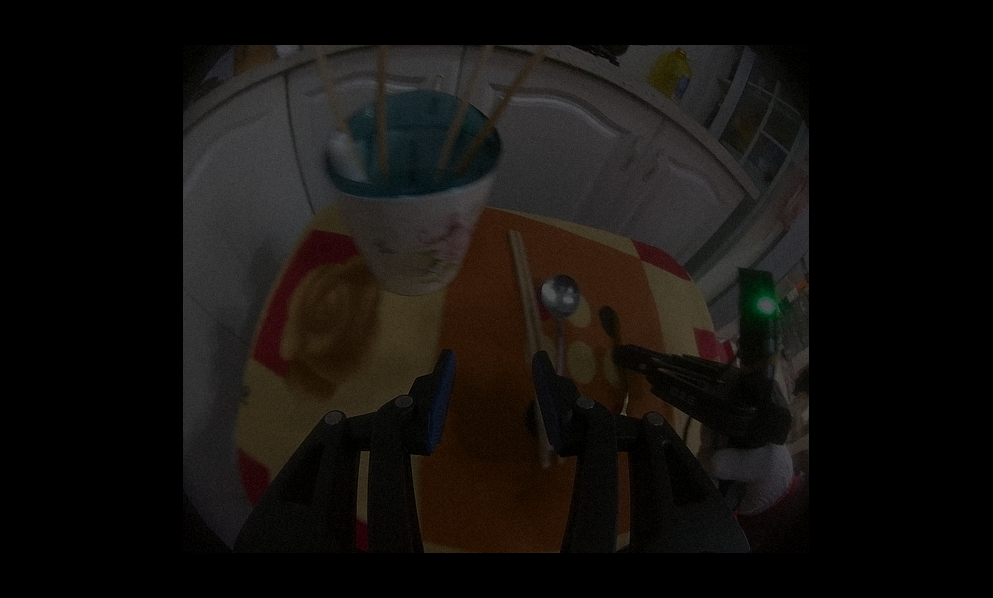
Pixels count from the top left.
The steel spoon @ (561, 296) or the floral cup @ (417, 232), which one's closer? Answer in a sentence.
Of the floral cup @ (417, 232) and the steel spoon @ (561, 296), the one in front from the camera's view is the floral cup.
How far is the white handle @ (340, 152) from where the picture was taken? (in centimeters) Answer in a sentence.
The photo places the white handle @ (340, 152) at a depth of 8.8 centimeters.
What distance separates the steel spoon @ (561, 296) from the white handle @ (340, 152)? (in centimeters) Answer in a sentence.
A straight line from the steel spoon @ (561, 296) to the white handle @ (340, 152) would be 20.2 centimeters long.
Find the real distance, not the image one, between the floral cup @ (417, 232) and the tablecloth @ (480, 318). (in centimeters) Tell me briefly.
Straight-line distance, the floral cup @ (417, 232) to the tablecloth @ (480, 318): 9.9 centimeters.
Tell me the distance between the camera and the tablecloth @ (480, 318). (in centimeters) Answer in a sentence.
Along the camera's viewing axis, the tablecloth @ (480, 318) is 20.6 centimeters out.
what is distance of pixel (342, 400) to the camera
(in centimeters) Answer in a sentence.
From the lens, pixel (342, 400) is about 14.5 centimeters away.
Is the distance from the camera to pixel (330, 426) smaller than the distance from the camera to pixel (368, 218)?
yes
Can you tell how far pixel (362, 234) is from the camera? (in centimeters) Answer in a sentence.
Pixel (362, 234) appears at a camera distance of 13.2 centimeters.
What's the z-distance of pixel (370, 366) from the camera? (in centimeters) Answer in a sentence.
Relative to the camera, pixel (370, 366) sits at a depth of 16.4 centimeters.
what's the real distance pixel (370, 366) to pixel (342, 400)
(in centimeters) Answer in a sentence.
Measured point to point, pixel (370, 366) and pixel (342, 400) are 3.7 centimeters apart.
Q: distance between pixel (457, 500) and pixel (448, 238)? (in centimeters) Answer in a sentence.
In the real scene, pixel (457, 500) and pixel (448, 238) are separated by 18.3 centimeters, point to point.
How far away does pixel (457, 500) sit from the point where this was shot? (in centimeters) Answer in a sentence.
Measured from the camera, pixel (457, 500) is 12.6 centimeters away.
